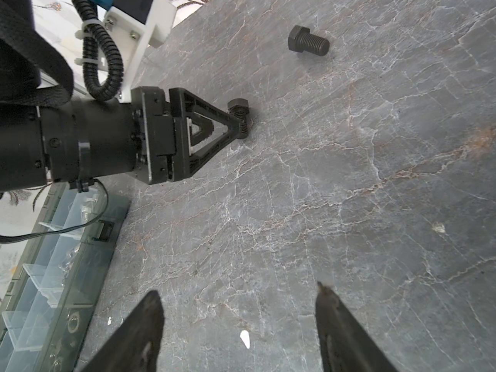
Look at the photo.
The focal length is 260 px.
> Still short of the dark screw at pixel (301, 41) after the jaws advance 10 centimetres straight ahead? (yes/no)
yes
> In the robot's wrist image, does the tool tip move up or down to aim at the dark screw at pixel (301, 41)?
up
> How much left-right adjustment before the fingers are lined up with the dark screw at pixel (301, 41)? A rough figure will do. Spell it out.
right seven centimetres
